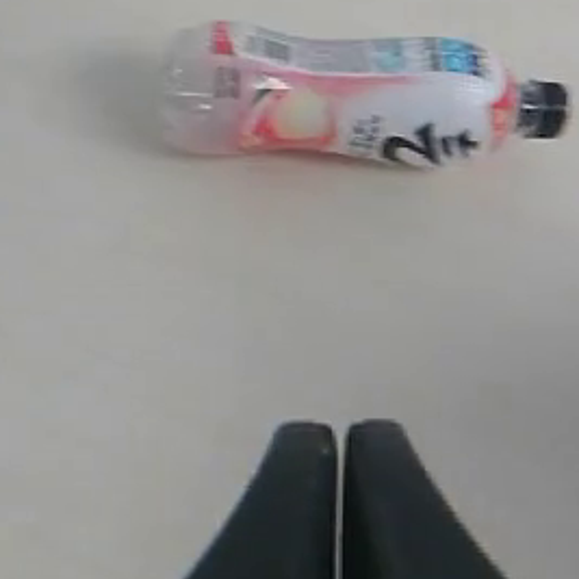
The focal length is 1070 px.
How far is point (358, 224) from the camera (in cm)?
53.6
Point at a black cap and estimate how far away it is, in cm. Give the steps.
Position in the image: (547, 116)
Endpoints: (545, 81), (545, 137)
Size in pixels = 137 − 81 = 56 px
True size ≈ 2.9 cm
Depth = focal length × true size ÷ size in pixels = 1070 × 2.9 ÷ 56 = 55.4 cm
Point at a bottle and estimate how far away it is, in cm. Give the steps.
Position in the image: (397, 103)
Endpoints: (167, 84), (569, 111)
Size in pixels = √((569 − 167)² + (111 − 84)²) = 403 px
True size ≈ 20.7 cm
Depth = focal length × true size ÷ size in pixels = 1070 × 20.7 ÷ 403 = 55.0 cm
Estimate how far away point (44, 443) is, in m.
0.429
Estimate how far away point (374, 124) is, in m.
0.526
